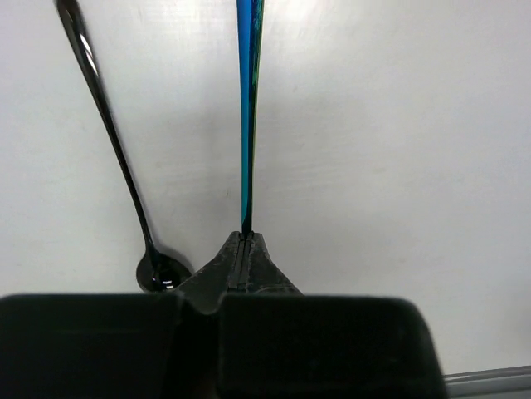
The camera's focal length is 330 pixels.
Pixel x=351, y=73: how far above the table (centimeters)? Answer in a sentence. It's 0.0 cm up.
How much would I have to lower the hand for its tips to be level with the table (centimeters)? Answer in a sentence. The drop is 7.5 cm.
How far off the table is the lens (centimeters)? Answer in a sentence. The camera is at 20.6 cm.
